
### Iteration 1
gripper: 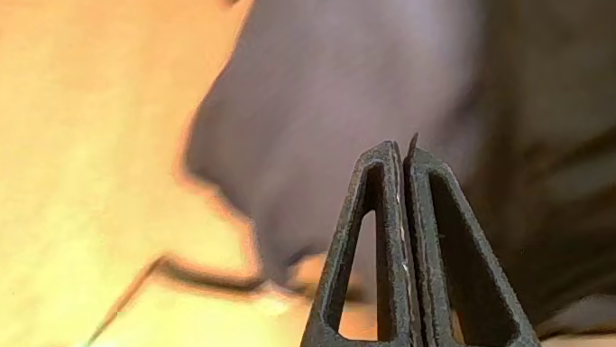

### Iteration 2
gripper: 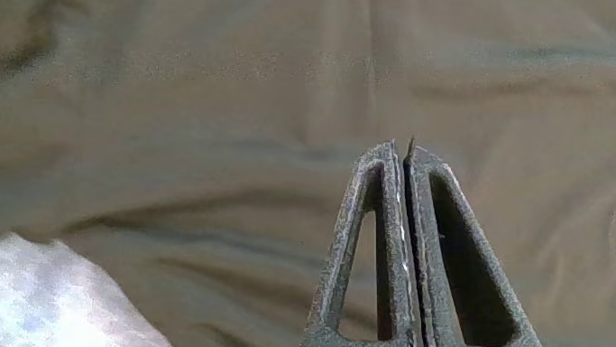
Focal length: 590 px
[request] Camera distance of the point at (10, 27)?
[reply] 0.194 m.
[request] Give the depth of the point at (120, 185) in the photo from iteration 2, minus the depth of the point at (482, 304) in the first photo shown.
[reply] 0.107 m.
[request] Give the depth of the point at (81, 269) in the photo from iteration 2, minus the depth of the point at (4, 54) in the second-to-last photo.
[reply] -0.963 m.
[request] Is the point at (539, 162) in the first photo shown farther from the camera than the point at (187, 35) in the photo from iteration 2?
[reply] Yes.
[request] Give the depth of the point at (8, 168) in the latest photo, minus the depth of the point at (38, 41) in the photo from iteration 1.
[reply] -0.978 m.
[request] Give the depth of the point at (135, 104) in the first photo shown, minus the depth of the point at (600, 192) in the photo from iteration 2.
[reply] 0.783 m.
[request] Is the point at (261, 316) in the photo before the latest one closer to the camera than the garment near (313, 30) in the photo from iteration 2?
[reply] No.
